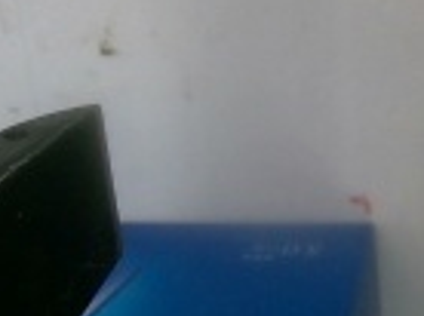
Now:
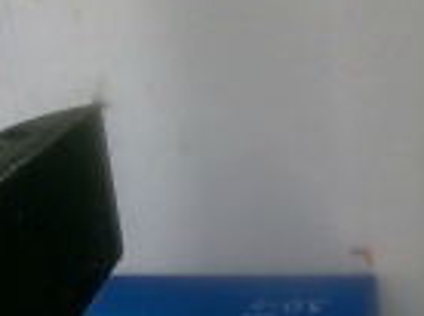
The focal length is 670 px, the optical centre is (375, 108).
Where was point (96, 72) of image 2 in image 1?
[103, 19]
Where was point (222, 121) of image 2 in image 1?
[225, 69]
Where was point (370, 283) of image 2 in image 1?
[368, 232]
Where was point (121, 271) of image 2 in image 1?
[124, 219]
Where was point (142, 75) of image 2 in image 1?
[148, 23]
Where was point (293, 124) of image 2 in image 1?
[294, 72]
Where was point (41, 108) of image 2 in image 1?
[49, 56]
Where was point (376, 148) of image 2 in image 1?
[375, 97]
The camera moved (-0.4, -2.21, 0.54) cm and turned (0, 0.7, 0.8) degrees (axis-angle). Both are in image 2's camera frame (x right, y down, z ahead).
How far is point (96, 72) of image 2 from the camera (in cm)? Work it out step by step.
Same point in image 1: (103, 19)
Lens distortion: small
Corrected for the turn = (103, 19) rotated by (0, -0.7, -0.8) degrees = (92, 22)
Shift in y = 22 - 72 = -50 px
Pixels from centre = 22 - 108 = -86 px
Depth = (focal length × move down - pixels from centre × move ahead) / shift = (670 × (-2.21) - (-86) × 0.54) / (-50) = (-1480.7 - (-46.44)) / (-50) = -1434.26 / (-50) = 28.7 cm
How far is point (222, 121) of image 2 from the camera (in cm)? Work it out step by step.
Same point in image 1: (225, 69)
Lens distortion: small
Corrected for the turn = (225, 69) rotated by (0, -0.7, -0.8) degrees = (216, 71)
Shift in y = 71 - 121 = -50 px
Pixels from centre = 71 - 108 = -37 px
Depth = (focal length × move down - pixels from centre × move ahead) / shift = (670 × (-2.21) - (-37) × 0.54) / (-50) = (-1480.7 - (-19.98)) / (-50) = -1460.72 / (-50) = 29.2 cm
